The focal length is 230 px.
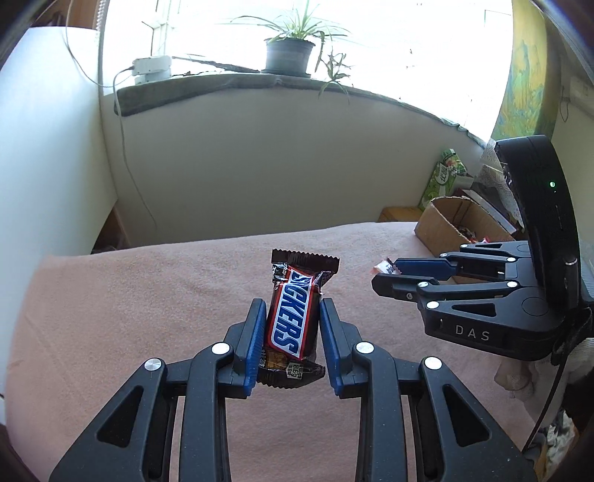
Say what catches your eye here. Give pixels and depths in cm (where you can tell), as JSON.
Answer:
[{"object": "pink blanket", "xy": [148, 297], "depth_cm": 19.3}, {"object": "candy", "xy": [384, 266]}, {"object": "potted plant", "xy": [289, 56], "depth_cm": 44.0}, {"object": "box", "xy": [441, 218], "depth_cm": 25.9}, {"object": "green carton", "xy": [443, 175], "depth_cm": 76.9}]

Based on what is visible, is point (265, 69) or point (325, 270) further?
point (265, 69)

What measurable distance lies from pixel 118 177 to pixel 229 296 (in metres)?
0.563

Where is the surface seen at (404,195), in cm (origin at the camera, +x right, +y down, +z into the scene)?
(47.1, -21.6, 86.9)

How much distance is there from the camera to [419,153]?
0.738m

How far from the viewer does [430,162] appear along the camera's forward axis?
0.783 metres

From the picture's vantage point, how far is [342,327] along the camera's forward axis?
0.300 feet

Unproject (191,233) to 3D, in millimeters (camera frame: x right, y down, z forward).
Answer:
(-325, -44, 683)

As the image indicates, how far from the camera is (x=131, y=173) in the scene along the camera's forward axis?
0.490m

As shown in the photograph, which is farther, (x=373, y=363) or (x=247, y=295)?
(x=247, y=295)

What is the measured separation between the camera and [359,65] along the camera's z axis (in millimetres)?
1060

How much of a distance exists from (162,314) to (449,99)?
7.453 feet

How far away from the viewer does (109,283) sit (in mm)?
192

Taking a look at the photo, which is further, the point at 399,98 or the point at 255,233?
the point at 399,98

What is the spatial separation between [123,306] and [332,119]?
0.644m

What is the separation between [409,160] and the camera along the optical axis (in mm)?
750

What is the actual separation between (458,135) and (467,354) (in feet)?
3.150

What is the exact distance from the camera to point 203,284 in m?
0.215
